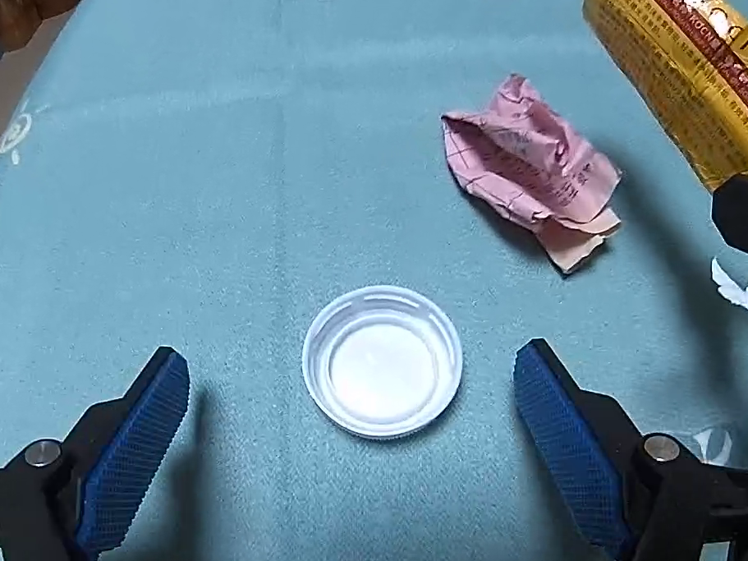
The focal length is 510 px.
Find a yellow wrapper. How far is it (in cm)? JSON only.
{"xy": [709, 77], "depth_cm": 9.4}
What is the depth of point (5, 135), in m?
0.199
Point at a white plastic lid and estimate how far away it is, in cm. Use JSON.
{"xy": [381, 355], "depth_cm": 13.0}
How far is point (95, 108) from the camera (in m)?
0.200
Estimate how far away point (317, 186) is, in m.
0.167
